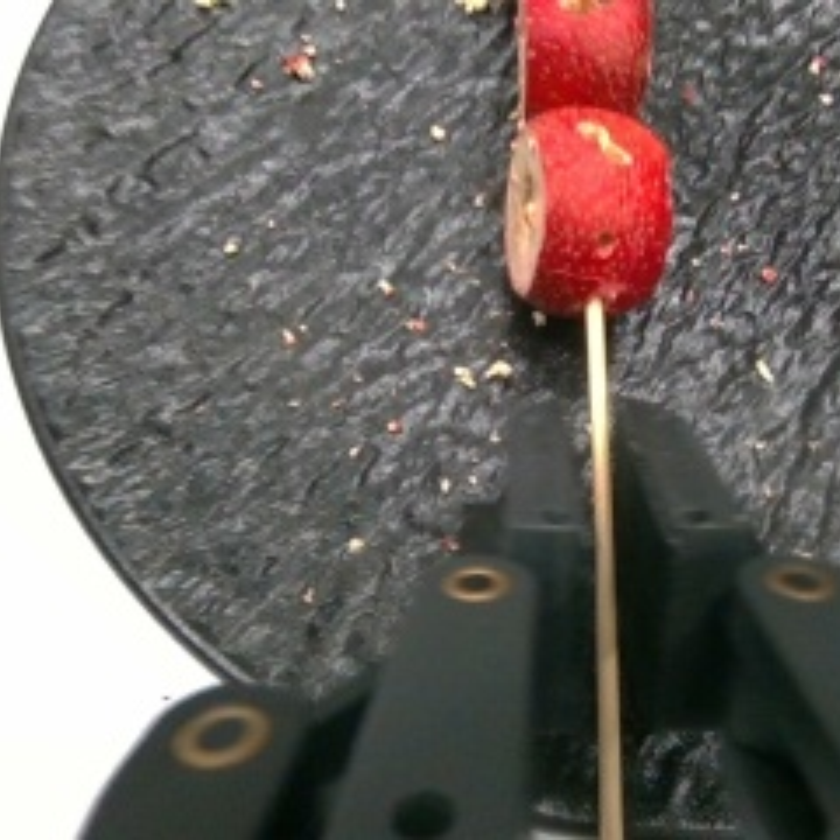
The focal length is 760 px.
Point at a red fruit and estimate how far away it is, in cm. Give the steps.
Location: (589, 162)
Opposite edges: (588, 110), (588, 299)
Size in the image = 299 - 110 = 189 px
True size ≈ 2.5 cm
Distance = focal length · true size / size in the image = 760 · 2.5 / 189 = 10.1 cm
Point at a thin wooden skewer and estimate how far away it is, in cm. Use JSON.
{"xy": [607, 614], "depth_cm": 8.6}
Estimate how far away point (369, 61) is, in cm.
14.0
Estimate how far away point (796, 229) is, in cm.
13.9
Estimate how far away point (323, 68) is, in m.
0.138
